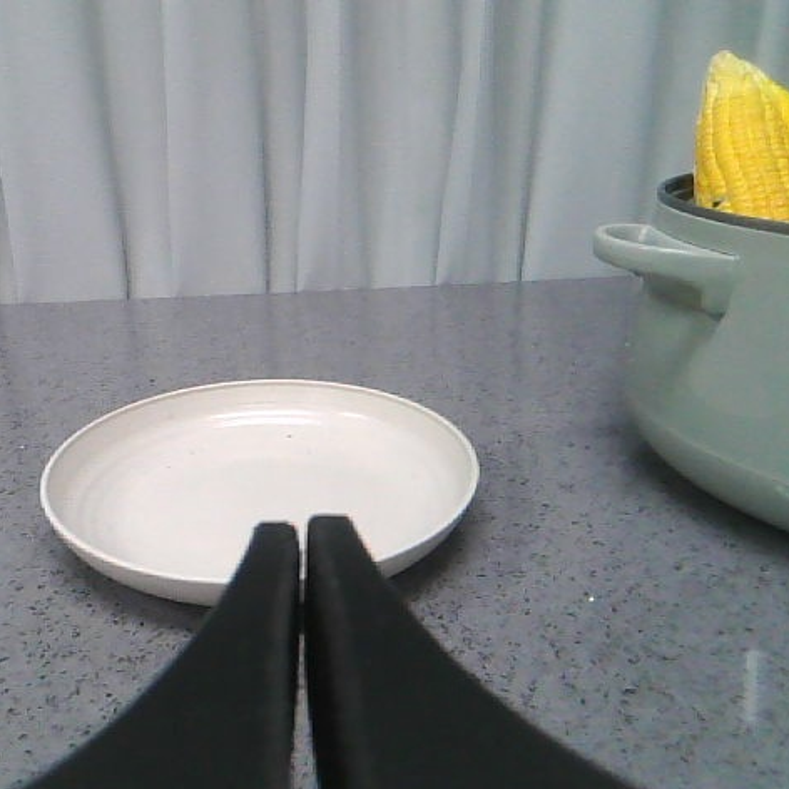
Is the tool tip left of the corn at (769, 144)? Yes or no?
Yes
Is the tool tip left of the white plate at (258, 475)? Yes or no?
No
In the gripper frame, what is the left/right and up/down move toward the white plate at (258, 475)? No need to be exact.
2 centimeters left, then 13 centimeters down
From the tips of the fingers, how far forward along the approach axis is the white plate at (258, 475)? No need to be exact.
27 centimeters
